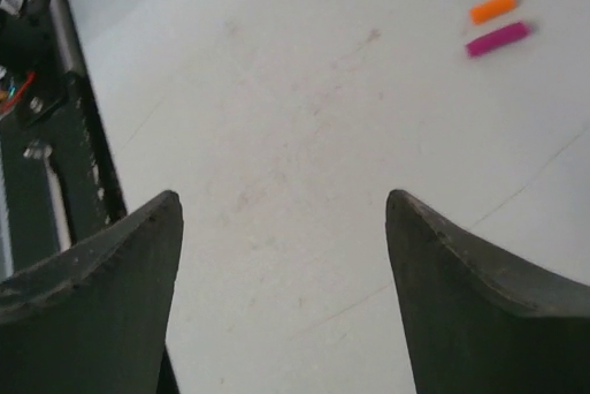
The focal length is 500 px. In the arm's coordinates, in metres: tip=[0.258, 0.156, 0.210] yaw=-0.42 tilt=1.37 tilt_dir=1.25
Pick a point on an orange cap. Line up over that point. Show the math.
Orange cap: at (502, 5)
Going straight down, the gripper lands at: (426, 297)
Offset right in the picture ≈ 0.082 m
Offset up in the picture ≈ 0.196 m
Picture right, in the arm's axes = (cos(yaw), sin(yaw)) = (cos(-0.42), sin(-0.42)) = (0.913, -0.408)
Picture up, in the arm's axes = (-sin(yaw), cos(yaw)) = (0.408, 0.913)
Move = offset right · picture right + offset up · picture up = 0.082 · (0.913, -0.408) + 0.196 · (0.408, 0.913) = (0.155, 0.145) m
Target = tip + move = (0.258, 0.156) + (0.155, 0.145) = (0.413, 0.301) m
Distance to move = √(0.155² + 0.145²) = 0.212 m
Lined up before moving (within 0.02 m)? 0.212 ≥ 0.02, so no
